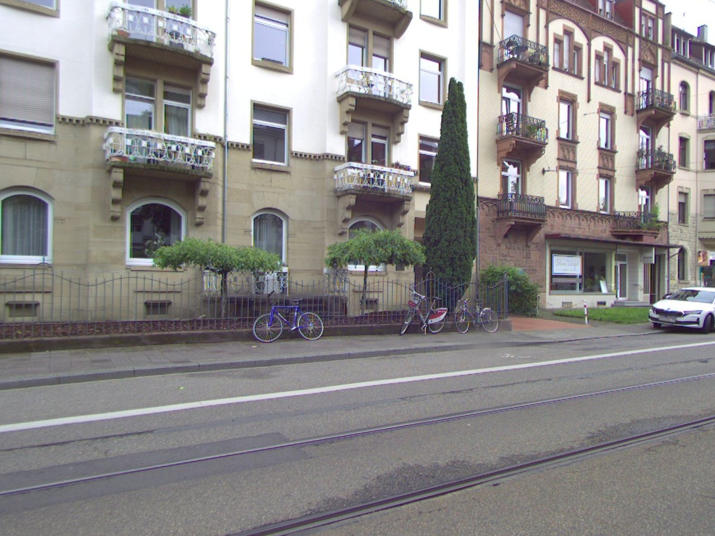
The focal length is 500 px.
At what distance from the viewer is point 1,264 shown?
13745mm

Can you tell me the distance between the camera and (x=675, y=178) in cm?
3249

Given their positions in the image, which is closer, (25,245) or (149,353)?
(149,353)

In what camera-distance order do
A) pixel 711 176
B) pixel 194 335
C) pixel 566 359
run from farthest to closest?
pixel 711 176
pixel 194 335
pixel 566 359

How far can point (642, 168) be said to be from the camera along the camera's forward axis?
1155 inches

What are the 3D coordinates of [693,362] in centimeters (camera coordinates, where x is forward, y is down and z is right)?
(909, 164, 604)

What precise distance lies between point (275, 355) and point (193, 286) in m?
8.03

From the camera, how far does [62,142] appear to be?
1454 centimetres

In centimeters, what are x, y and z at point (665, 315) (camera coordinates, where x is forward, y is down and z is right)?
(1738, 156, 1061)

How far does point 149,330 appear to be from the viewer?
1005 cm

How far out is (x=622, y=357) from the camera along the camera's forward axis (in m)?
9.55

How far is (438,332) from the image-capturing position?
12.8 meters

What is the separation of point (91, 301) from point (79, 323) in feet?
14.7

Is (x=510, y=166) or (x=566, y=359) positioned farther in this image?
(x=510, y=166)

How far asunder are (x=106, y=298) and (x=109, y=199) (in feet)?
9.12

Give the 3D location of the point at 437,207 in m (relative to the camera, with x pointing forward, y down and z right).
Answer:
(15.11, -1.74, 2.41)

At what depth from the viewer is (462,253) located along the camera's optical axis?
49.7ft

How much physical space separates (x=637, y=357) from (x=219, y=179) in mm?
13209

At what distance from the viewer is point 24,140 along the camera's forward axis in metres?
14.0

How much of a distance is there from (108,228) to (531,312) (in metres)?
15.3

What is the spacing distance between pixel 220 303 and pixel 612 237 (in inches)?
914

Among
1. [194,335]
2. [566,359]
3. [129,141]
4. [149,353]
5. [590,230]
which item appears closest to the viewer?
[149,353]
